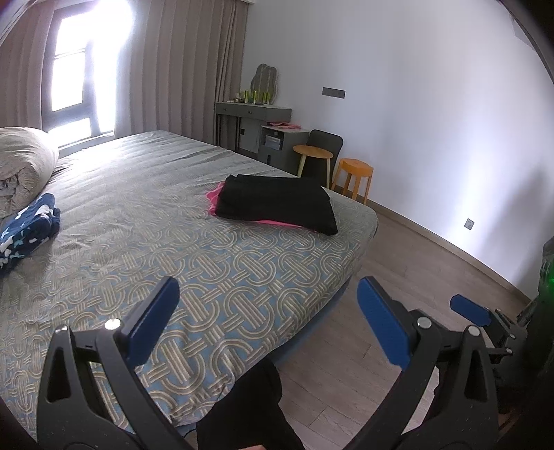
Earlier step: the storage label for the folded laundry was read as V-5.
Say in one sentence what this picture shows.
The picture shows a room with a large covered bed, some dark fabric on top of it, and furniture along the far wall, with gripper fingers in the foreground.
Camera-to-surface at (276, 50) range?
214 centimeters
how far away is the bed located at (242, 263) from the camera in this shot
42 centimeters
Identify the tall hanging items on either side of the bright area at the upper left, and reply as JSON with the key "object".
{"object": "curtains"}
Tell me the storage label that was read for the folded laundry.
The storage label was V-5.
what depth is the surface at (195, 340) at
26 centimeters
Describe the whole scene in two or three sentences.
A bedroom is seen through a wide-angle lens, with a large bed under a patterned grey cover and dark folded fabric lying on it. Behind the bed are a bright window with long curtains, a desk and wooden stools, with a plain pale wall and a wood-look floor on the right. Dark gripper fingers reach in from the bottom of the view.
